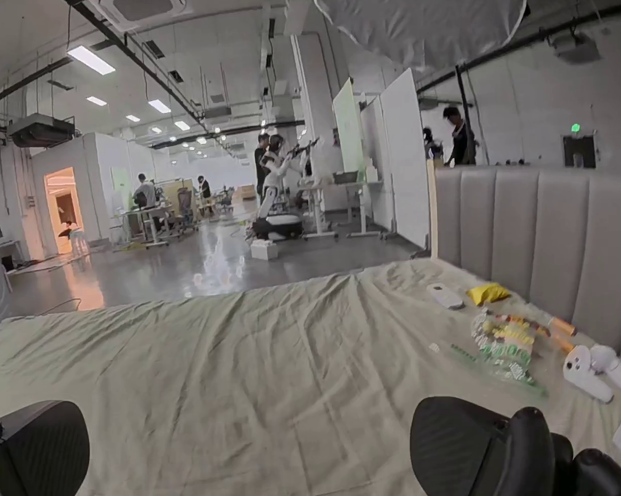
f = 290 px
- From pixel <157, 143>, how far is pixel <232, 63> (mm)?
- 2948 millimeters
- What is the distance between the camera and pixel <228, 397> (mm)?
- 454 millimeters
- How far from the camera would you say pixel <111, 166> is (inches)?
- 235.1 inches
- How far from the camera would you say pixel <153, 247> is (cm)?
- 490.1 centimeters
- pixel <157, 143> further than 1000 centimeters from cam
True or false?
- false
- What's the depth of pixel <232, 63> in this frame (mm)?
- 6453 millimeters
